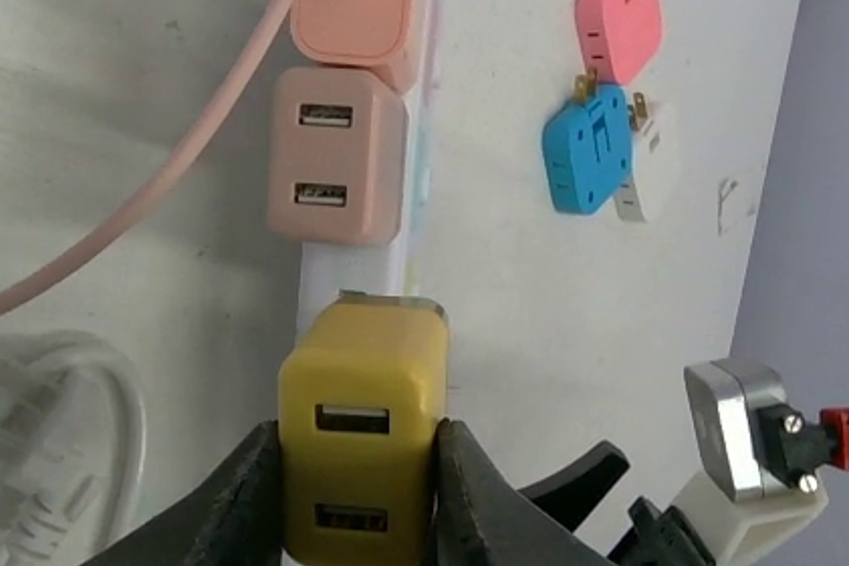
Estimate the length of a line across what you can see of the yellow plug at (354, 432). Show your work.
True span ~ 2.5 cm
Endpoints: (279, 428), (432, 438)
Span in the image = sqrt((432 - 279)**2 + (438 - 428)**2) = 153 px
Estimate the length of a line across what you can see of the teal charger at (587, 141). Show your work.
True span ~ 6.6 cm
Endpoints: (587, 85), (587, 212)
Span in the image = 212 - 85 = 127 px
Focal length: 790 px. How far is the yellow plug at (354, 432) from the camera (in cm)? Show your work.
Depth = focal length * true span / span in the image = 790 * 2.5 / 153 = 12.9 cm
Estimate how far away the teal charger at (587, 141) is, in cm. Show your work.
Depth = focal length * true span / span in the image = 790 * 6.6 / 127 = 41.1 cm
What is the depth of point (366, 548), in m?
0.132
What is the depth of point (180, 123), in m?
0.242
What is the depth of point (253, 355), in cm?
27.8
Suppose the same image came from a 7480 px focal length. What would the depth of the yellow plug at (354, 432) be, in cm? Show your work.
Depth = focal length * true span / span in the image = 7480 * 2.5 / 153 = 122.2 cm
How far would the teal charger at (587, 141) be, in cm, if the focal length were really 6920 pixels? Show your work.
Depth = focal length * true span / span in the image = 6920 * 6.6 / 127 = 359.6 cm
